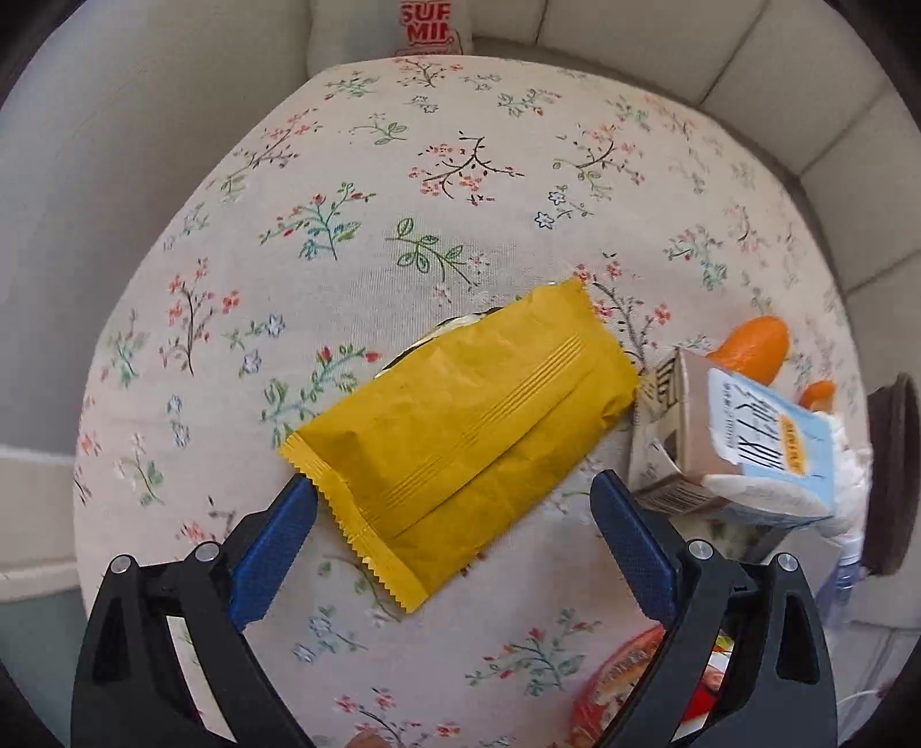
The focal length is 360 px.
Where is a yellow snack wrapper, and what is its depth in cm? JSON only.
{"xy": [466, 426], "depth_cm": 11.4}
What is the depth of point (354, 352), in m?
0.133
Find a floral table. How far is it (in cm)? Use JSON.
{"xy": [403, 190], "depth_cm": 15.1}
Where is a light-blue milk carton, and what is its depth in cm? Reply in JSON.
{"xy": [742, 443], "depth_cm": 9.2}
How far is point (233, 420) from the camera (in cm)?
12.3
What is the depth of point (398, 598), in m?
0.106
